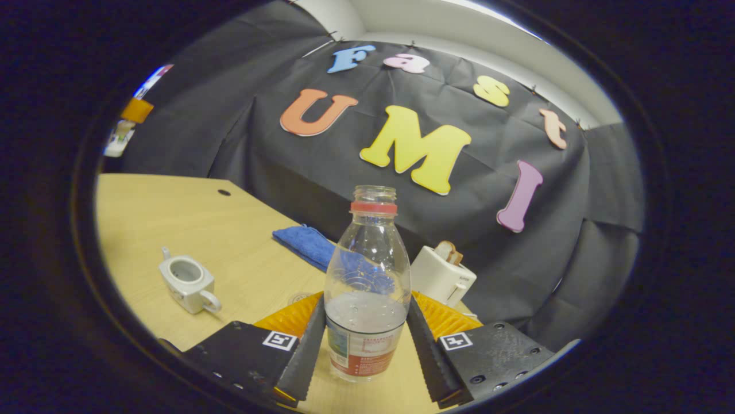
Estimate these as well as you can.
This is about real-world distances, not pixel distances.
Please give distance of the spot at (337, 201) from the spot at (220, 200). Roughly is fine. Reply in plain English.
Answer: Close to 44 cm.
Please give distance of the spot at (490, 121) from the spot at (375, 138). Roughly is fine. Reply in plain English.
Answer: Close to 54 cm.
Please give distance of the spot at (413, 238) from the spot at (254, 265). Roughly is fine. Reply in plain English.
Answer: Close to 51 cm.
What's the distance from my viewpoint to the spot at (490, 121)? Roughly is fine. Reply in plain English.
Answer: Approximately 59 cm.
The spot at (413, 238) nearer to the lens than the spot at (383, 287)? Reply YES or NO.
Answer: NO
